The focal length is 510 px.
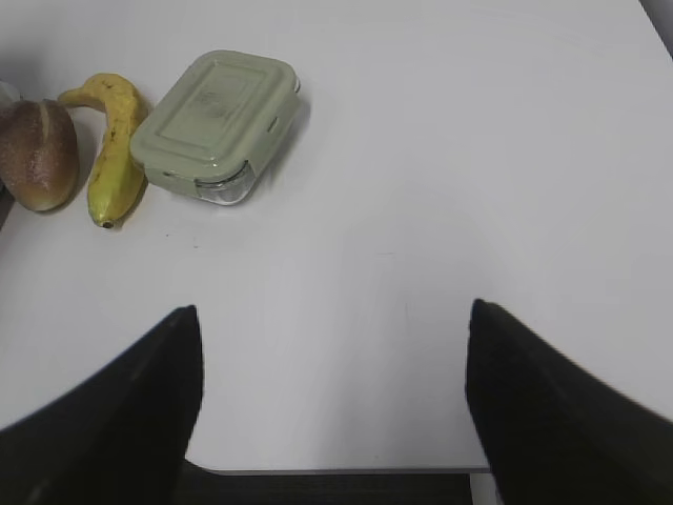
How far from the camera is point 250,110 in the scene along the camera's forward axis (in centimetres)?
41.4

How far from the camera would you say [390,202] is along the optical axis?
0.431 m

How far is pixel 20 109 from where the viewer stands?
437 millimetres

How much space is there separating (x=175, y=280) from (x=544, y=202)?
301mm

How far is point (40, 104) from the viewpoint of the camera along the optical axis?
0.446 m

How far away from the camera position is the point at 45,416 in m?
0.076

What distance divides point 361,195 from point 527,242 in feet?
0.453

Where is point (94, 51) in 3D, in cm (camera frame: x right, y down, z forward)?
(-27.3, -20.3, 58.1)

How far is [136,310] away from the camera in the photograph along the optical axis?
1.286 ft

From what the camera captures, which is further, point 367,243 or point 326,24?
point 326,24

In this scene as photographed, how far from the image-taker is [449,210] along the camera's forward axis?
1.384 feet

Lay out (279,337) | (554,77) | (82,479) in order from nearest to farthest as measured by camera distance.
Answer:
(82,479) < (279,337) < (554,77)

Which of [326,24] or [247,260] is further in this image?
[326,24]

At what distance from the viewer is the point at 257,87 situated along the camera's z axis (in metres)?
0.429

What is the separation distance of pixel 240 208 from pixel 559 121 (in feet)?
0.970

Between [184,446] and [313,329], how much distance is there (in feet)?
0.867

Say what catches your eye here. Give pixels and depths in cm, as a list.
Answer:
- lunch box (216, 121): 41.1 cm

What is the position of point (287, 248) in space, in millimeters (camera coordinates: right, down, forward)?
(-41, 12, 413)
